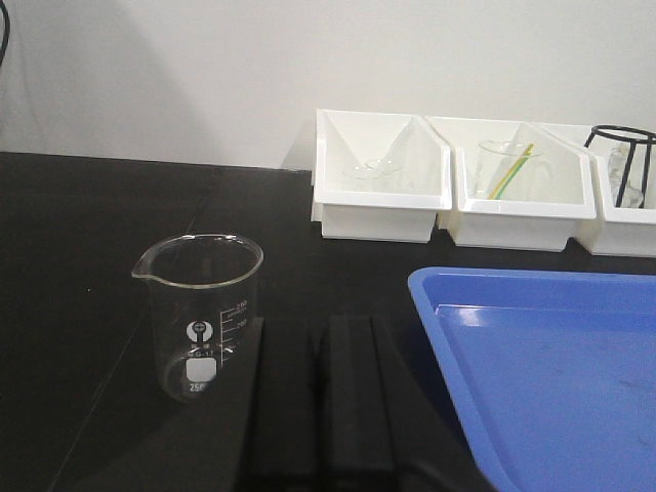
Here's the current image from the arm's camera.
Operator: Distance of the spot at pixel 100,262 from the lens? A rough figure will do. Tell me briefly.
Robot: Close to 51 cm.
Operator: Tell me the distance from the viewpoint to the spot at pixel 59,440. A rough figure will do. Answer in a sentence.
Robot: That's 31 cm.
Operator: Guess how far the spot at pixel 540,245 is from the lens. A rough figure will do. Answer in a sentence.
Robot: I'd estimate 60 cm.
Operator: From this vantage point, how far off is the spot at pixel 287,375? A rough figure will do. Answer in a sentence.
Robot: That's 9 cm.
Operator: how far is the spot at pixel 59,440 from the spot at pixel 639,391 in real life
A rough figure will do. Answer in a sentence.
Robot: It comes to 40 cm.
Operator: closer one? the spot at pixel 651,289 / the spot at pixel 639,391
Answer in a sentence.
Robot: That's the spot at pixel 639,391.
